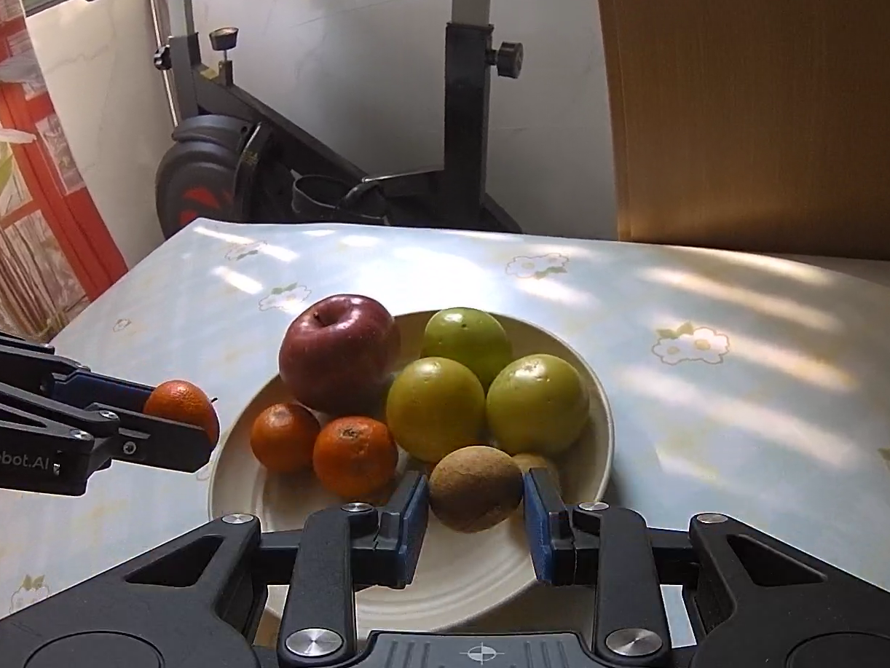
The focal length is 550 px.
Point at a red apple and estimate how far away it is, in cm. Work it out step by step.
Position in the image: (340, 350)
Endpoints: (314, 408), (363, 296)
Size in the image = √((363 − 314)² + (408 − 296)²) = 122 px
Actual size ≈ 6.4 cm
Depth = focal length × actual size / size in the image = 550 × 6.4 / 122 = 28.9 cm
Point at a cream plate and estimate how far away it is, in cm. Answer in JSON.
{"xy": [465, 574], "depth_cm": 21.4}
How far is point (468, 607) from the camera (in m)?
0.188
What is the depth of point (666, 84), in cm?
33.8
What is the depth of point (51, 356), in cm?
18.0
